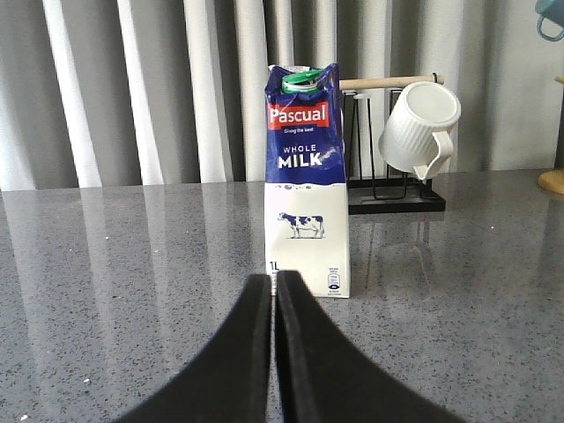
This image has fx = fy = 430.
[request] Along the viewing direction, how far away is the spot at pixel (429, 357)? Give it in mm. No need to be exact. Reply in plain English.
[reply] Around 306mm.
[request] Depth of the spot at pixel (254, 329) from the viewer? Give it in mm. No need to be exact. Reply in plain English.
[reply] 83mm, roughly.
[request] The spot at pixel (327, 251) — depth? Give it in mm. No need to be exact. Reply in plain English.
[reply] That's 364mm.
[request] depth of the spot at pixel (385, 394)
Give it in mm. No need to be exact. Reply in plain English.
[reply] The camera is 64mm from the spot at pixel (385, 394).
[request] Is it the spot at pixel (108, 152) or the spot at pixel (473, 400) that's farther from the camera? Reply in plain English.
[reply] Farther: the spot at pixel (108, 152)
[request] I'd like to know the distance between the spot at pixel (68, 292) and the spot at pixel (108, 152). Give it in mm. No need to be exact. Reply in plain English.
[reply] I get 410mm.
